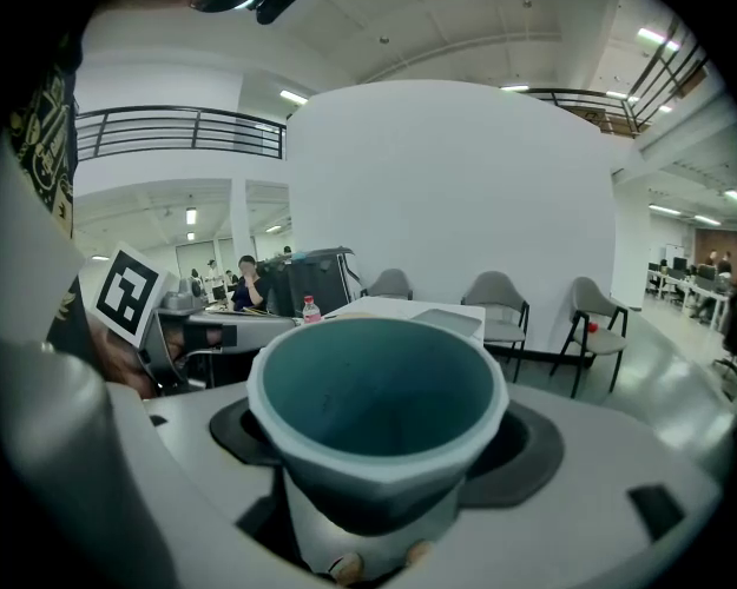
Q: Could you check which is nearer to the camera, point x=399, y=212 or point x=389, y=304?
A: point x=389, y=304
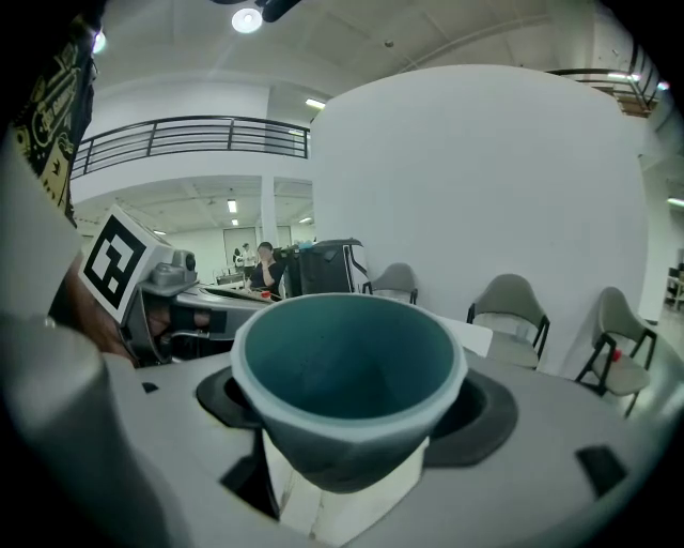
Q: Could you check which is nearer to the camera, the cup seen at x=348, y=365 or point x=457, y=221?
A: the cup seen at x=348, y=365
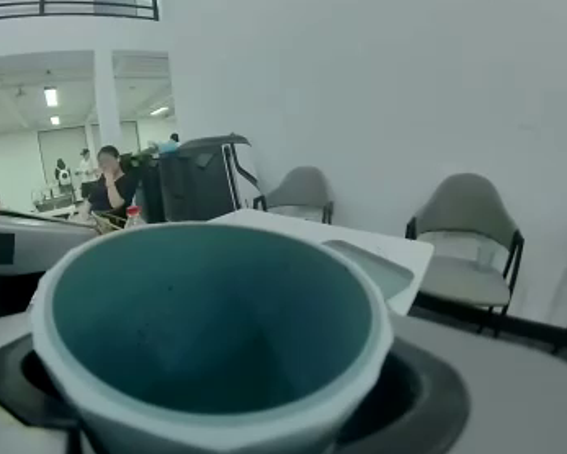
Q: Could you check which is nearer to the camera, point x=389, y=253 or point x=103, y=183?
A: point x=389, y=253
